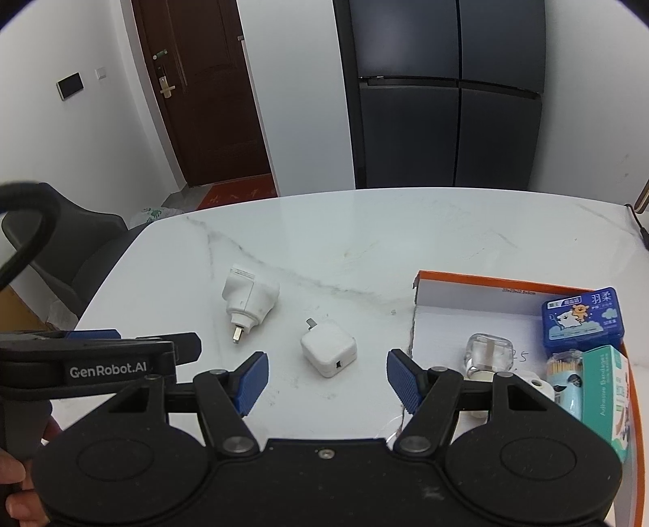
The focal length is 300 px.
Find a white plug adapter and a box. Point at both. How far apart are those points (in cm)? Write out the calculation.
White plug adapter: at (251, 295), depth ≈ 30.0 cm
Box: at (454, 306), depth ≈ 30.0 cm
Gap in the image plane ≈ 21.1 cm
Depth gap = 30.0 - 30.0 = 0.0 cm
Total distance = sqrt(gap in the image plane^2 + depth gap^2) = sqrt(21.1^2 + 0.0^2) = 21.1 cm
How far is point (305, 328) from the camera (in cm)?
31.6
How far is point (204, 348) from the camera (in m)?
0.31
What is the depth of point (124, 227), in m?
1.11
